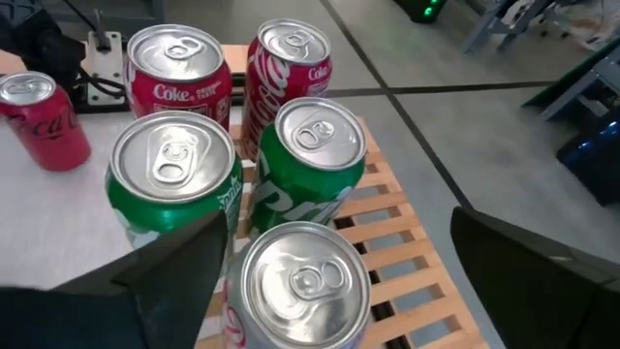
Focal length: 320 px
After rotating the image 180 degrees, is the silver-and-red can @ (177, 72) on the right or left of the red can @ (37, 111)? left
In the picture, is moving to the silver-and-red can @ (177, 72) from the centre a move towards or away from the left edge? towards
Would panning the wrist camera slightly left bring the red can @ (37, 111) nearer the image centre? yes
Stretching a string straight from the camera to each, which of the red can @ (37, 111) or the silver-and-red can @ (177, 72) needs less string? the silver-and-red can
